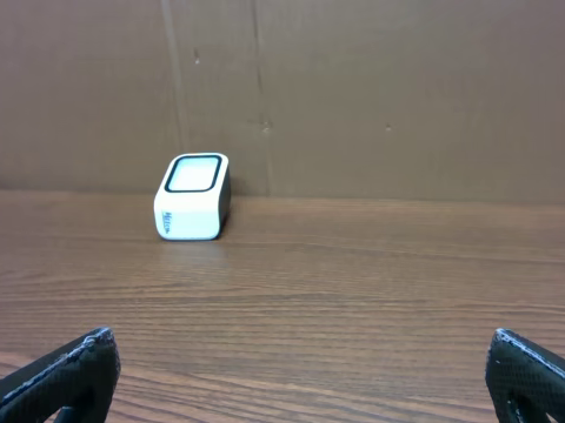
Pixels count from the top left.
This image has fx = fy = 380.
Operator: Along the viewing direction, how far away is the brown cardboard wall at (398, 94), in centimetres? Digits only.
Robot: 56.1
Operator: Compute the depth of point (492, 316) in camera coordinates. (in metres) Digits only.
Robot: 0.365
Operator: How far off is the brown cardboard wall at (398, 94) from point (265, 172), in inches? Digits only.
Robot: 9.8
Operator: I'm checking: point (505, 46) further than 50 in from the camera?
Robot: no
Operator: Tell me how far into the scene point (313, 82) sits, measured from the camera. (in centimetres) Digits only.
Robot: 58.2
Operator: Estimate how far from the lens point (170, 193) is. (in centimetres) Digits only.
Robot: 53.9
